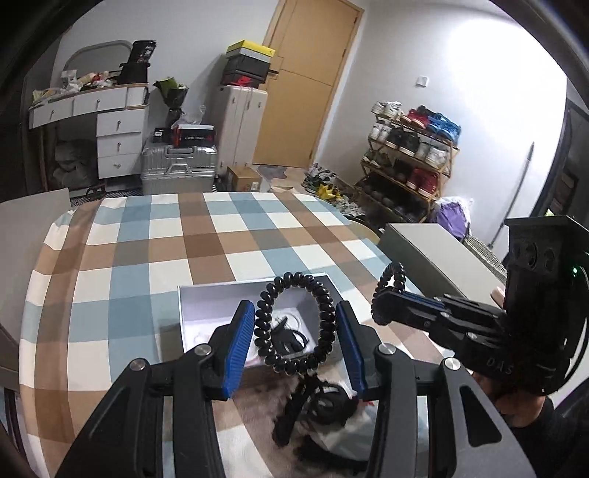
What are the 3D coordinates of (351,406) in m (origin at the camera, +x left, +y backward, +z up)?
(-0.056, -0.185, -0.156)

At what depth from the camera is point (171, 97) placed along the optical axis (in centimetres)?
118.3

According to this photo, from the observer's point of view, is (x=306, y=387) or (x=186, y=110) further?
(x=186, y=110)

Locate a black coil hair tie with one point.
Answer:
(295, 324)

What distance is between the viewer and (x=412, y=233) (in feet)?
1.784

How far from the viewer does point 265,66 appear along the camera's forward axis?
1220 millimetres

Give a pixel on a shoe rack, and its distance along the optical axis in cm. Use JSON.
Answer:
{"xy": [408, 161], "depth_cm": 137.1}

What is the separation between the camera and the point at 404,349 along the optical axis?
29.7cm

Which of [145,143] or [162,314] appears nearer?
[162,314]

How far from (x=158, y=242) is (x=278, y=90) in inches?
80.78

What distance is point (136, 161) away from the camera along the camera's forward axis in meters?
1.164

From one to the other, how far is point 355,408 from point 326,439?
0.047 m

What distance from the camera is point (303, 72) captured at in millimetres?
1687

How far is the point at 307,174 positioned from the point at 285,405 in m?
2.304

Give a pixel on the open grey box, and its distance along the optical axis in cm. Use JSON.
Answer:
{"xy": [198, 302], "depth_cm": 22.9}

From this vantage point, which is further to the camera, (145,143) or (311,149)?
(311,149)

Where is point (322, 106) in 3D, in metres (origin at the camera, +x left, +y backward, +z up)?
(-0.290, -2.043, 1.543)

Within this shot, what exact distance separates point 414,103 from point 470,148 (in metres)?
0.623

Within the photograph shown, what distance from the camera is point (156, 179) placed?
1.103 meters

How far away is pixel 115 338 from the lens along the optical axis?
0.188m
